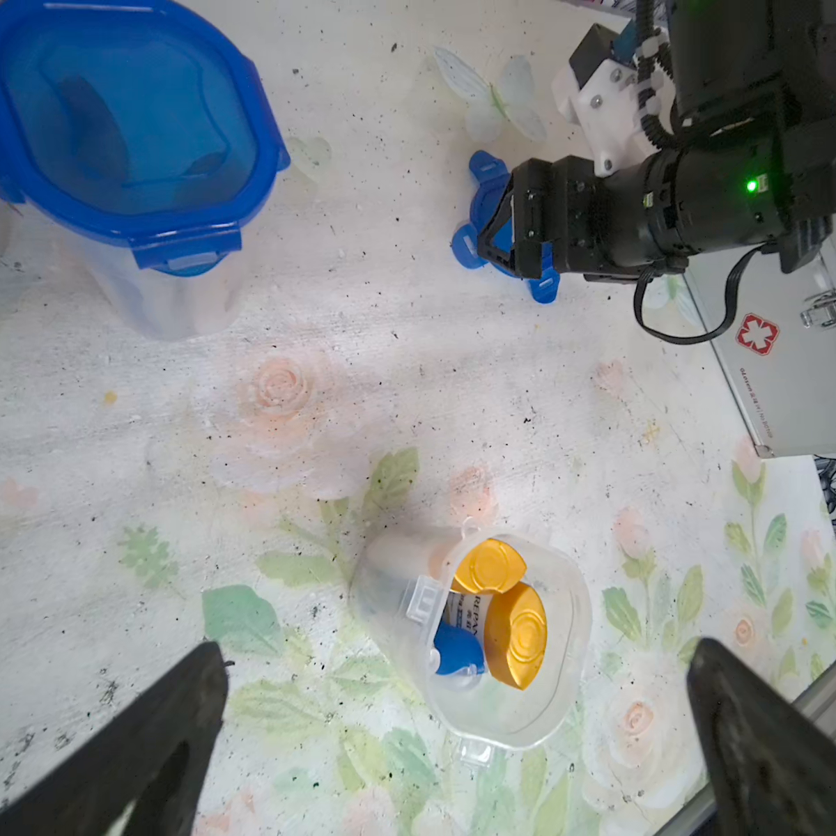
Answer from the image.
Question: left shift needed to align gripper with the blue lid at <120, 144>?
Answer: Yes.

Question: What is the depth gap between the gripper fingertips and the blue lid at <120, 144>, along the approach direction only? I need it in mm.
Answer: ~107 millimetres.

Question: The blue lid at <120, 144>: does the gripper go up or down in its camera picture to point straight at it?
Answer: Up.

